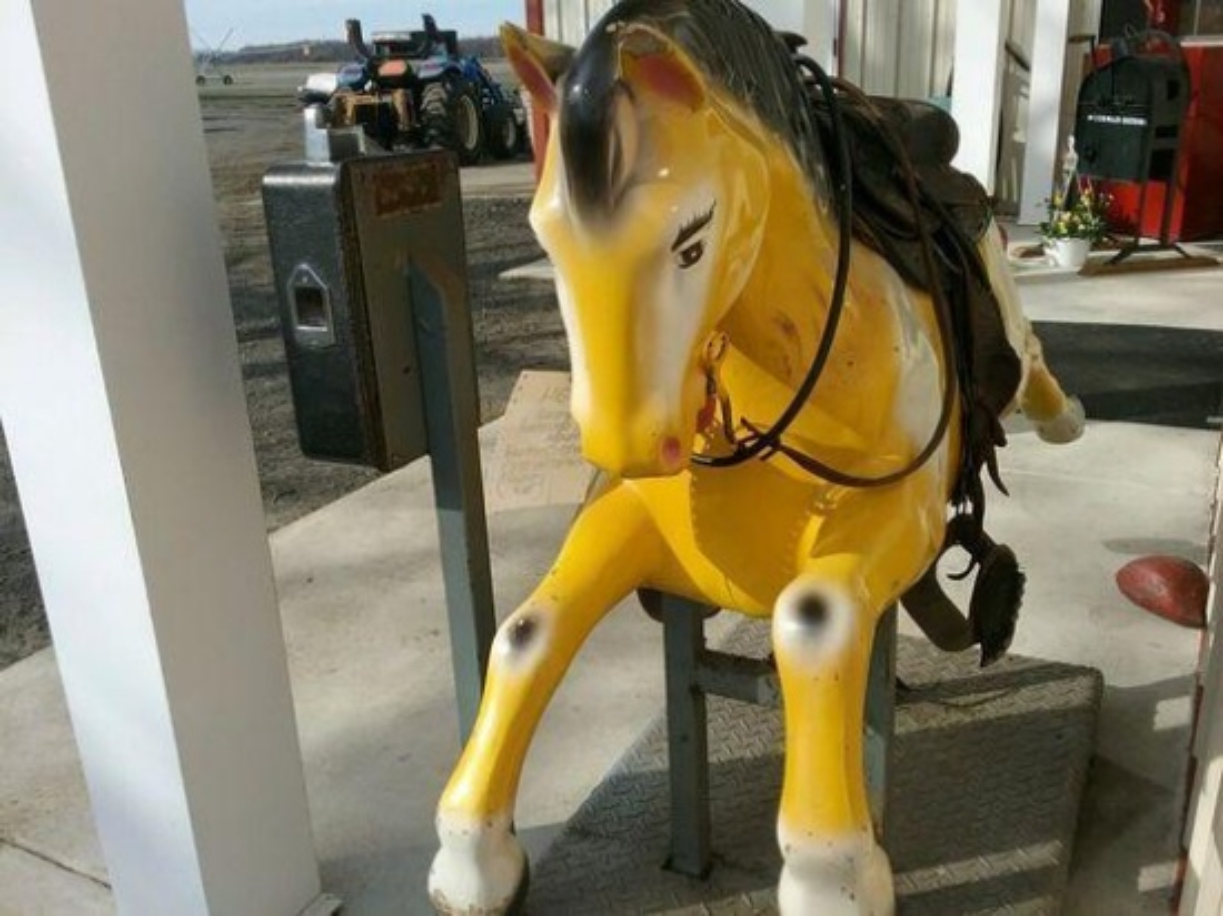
Which is nearer to the camera, would you say: the metal stand located at (456,483) or the leather rein located at (834,310)? the leather rein
Measure the black metal box located at (361,294) for me, longest side. 1.1 feet
Let's figure out how wide the black metal box located at (361,294) is. 0.7 feet
